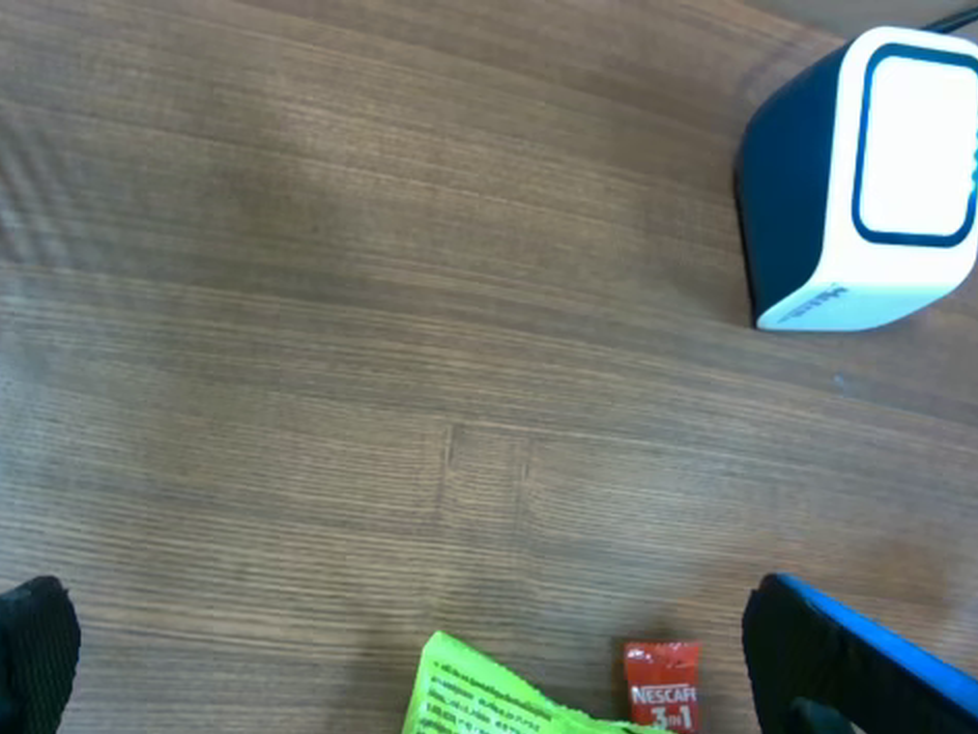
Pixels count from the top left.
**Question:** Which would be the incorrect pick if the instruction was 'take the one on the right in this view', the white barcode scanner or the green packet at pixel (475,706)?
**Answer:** The green packet

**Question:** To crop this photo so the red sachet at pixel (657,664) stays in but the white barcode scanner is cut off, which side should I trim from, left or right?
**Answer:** Right

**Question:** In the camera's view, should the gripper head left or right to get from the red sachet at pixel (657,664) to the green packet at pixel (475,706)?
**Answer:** Left

